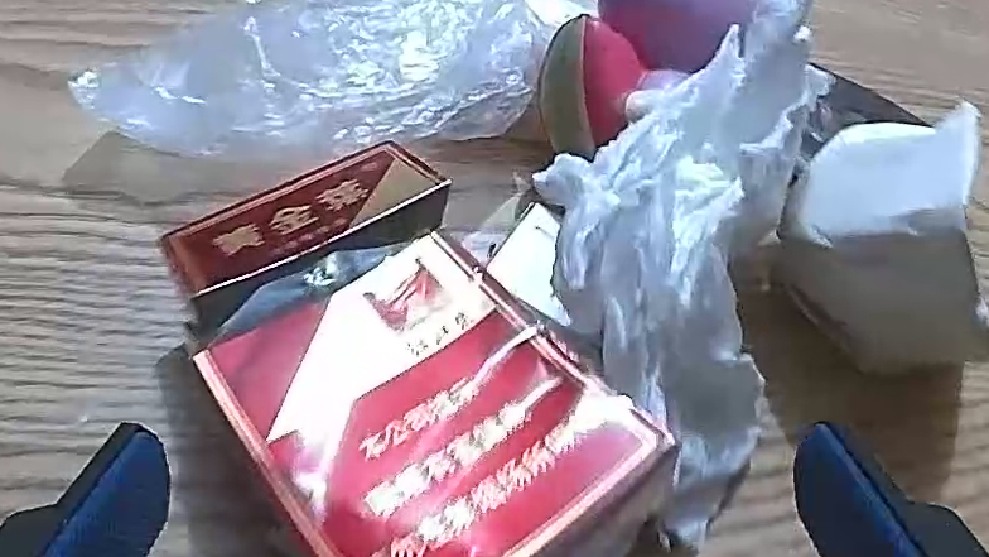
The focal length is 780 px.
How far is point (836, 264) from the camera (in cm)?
16.0
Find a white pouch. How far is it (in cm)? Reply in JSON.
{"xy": [895, 263], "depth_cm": 15.0}
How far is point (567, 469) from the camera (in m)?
0.112
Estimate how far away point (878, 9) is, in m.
0.317
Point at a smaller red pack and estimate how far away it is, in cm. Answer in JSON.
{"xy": [302, 231], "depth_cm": 14.2}
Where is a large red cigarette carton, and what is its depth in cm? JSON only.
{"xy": [434, 452], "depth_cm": 11.5}
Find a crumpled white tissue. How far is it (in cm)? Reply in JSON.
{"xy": [674, 200], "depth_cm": 13.9}
